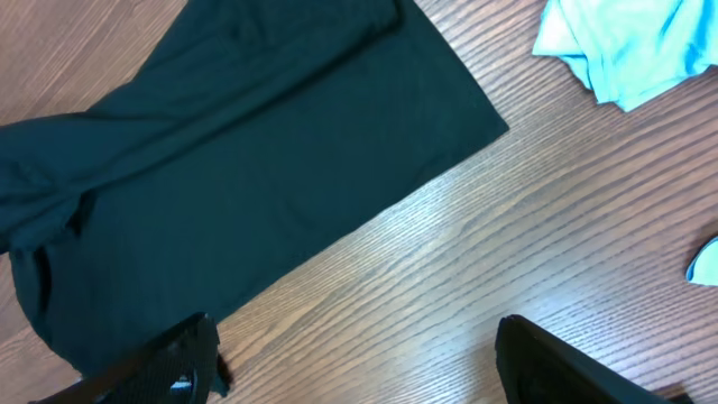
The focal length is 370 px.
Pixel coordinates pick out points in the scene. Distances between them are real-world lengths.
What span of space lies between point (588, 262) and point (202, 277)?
0.379 meters

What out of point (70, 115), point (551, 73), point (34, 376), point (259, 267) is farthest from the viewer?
point (34, 376)

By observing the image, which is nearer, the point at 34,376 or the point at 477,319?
the point at 477,319

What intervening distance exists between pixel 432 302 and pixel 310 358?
0.483 feet

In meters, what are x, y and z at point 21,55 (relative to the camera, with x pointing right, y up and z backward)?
(-0.408, 0.177, -0.441)

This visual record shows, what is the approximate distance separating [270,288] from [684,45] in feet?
1.289

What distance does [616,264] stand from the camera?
288mm

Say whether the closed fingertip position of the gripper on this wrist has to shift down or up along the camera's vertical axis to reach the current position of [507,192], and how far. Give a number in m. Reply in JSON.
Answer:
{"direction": "up", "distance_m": 0.042}

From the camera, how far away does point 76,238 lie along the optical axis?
44.9 cm

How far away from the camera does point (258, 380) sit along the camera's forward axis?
40.7 cm

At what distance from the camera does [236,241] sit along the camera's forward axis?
1.265ft

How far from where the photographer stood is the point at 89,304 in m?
0.458

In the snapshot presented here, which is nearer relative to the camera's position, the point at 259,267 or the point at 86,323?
the point at 259,267

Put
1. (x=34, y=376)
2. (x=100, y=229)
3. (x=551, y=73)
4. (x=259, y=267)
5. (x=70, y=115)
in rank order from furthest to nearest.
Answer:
(x=34, y=376), (x=100, y=229), (x=70, y=115), (x=259, y=267), (x=551, y=73)

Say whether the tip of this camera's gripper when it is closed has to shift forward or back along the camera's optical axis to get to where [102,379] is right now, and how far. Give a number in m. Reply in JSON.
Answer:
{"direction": "back", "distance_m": 0.035}

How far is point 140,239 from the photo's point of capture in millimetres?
423

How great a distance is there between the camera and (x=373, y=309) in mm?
354

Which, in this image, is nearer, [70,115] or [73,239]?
[70,115]

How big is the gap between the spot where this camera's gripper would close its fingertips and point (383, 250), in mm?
250

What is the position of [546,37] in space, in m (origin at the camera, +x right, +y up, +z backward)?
(0.142, 0.121, -0.267)

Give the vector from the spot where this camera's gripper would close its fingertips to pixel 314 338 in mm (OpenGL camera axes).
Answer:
(-43, -109, -283)

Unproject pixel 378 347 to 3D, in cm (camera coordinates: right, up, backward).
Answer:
(2.3, -14.5, -35.9)

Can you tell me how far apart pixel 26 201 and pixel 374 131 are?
422 millimetres

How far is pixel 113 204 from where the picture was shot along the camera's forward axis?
42.7cm

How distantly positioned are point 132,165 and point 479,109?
1.211 feet

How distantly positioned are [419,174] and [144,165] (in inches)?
11.91

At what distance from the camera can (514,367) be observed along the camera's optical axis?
0.085 meters
